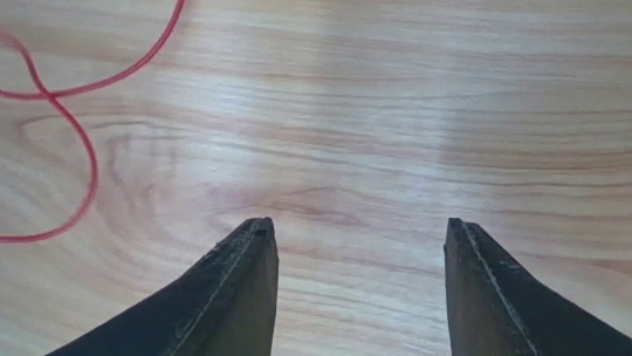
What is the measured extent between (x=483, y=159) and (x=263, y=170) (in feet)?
0.22

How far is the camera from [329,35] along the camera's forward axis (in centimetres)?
20.1

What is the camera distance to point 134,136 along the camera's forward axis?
24.1 centimetres

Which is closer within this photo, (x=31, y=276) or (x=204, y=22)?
(x=204, y=22)

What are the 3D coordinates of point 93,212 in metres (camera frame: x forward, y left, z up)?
(0.256, 0.074, -0.011)

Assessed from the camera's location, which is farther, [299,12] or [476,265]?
[299,12]

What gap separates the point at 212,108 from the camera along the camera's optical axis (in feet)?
0.73

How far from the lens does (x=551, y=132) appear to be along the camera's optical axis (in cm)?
17.8

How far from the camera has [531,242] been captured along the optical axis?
7.34 inches

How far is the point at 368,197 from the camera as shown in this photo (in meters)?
0.21

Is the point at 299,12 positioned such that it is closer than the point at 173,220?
Yes

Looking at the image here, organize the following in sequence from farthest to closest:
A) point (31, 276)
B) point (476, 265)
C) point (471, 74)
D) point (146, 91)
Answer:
1. point (31, 276)
2. point (146, 91)
3. point (471, 74)
4. point (476, 265)

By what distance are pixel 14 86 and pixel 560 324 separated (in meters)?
0.22

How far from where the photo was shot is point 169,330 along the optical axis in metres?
0.09

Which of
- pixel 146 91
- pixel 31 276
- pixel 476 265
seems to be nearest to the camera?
pixel 476 265

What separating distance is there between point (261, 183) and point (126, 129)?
0.168 feet

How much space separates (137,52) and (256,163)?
0.05 m

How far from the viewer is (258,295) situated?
0.12 meters

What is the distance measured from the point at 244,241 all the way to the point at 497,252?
4.2 centimetres

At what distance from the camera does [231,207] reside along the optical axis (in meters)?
0.23

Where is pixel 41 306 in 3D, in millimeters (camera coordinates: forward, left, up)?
(278, 98, -46)

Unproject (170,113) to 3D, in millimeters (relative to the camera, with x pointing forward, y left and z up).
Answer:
(232, 44, 20)

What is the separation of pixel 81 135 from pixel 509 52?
14.4cm
